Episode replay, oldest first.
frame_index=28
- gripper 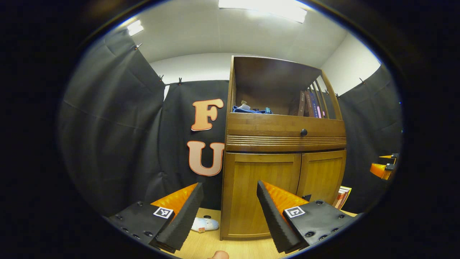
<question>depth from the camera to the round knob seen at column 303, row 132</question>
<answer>14.0 inches</answer>
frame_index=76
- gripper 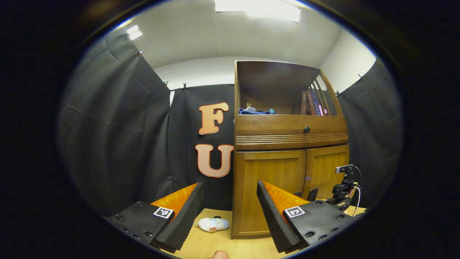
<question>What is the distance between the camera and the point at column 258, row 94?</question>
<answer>34.7 inches</answer>
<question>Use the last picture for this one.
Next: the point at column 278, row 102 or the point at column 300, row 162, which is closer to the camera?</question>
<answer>the point at column 300, row 162</answer>
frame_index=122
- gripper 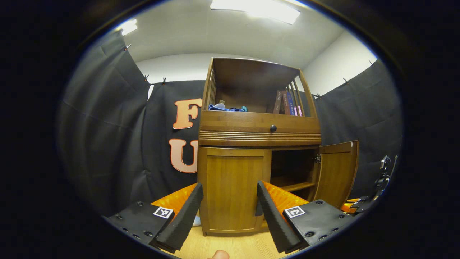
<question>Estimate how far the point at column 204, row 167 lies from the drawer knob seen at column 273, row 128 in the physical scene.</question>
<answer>12.3 inches</answer>
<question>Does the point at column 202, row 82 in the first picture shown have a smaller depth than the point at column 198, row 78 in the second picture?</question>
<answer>yep</answer>
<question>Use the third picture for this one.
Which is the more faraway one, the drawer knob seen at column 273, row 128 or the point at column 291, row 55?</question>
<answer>the point at column 291, row 55</answer>
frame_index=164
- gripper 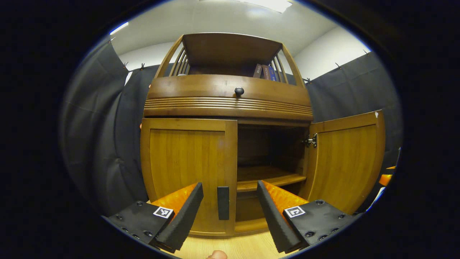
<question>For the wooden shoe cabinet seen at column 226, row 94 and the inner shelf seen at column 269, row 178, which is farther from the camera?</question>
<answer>the inner shelf</answer>
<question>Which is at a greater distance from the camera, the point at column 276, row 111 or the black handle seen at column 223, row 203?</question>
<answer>the point at column 276, row 111</answer>
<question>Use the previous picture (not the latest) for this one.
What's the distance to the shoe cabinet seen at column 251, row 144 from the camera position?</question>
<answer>16.2 inches</answer>
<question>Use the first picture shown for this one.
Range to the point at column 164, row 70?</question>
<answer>69.4 inches</answer>
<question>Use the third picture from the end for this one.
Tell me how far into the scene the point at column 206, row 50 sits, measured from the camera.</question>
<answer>67.6 inches</answer>
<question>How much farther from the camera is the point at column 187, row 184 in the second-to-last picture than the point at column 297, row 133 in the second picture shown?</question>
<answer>17.6 inches</answer>
